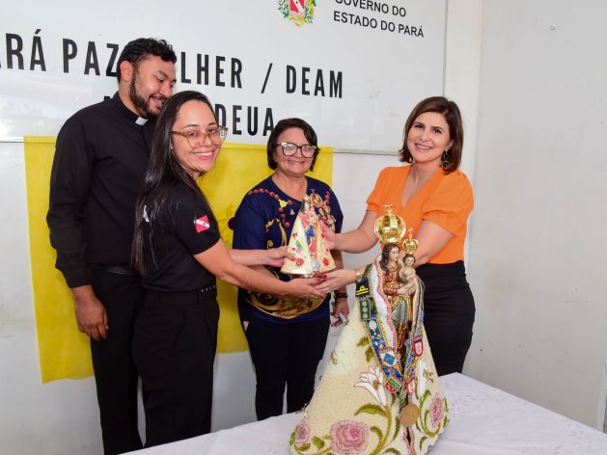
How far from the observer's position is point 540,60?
9.26 ft

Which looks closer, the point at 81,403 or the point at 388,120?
the point at 81,403

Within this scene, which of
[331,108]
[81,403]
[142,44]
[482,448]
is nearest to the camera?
[482,448]

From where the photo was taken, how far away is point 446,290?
1828mm

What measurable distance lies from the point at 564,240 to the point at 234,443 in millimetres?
2241

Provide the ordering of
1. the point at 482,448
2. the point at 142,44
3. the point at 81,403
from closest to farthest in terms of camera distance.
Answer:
the point at 482,448
the point at 142,44
the point at 81,403

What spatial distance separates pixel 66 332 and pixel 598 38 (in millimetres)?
2927

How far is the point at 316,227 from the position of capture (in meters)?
1.57

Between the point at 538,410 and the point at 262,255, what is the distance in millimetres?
1029

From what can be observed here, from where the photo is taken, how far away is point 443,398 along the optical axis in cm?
131

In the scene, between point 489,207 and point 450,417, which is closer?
point 450,417

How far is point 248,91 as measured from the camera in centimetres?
247

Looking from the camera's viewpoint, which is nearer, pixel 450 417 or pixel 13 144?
pixel 450 417

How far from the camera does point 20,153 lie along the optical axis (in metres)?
2.05

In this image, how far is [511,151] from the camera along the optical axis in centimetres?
301

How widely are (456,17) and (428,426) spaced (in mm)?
2687

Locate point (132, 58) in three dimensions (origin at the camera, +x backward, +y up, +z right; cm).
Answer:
(-193, 65, -66)

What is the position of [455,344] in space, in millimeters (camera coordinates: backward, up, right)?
(-1824, -429, 554)

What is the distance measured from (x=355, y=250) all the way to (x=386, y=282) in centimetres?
85

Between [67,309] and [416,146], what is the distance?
163 centimetres

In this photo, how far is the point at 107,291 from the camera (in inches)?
75.6

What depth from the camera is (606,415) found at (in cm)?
261

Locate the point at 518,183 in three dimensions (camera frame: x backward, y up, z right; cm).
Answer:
(-297, 26, 127)
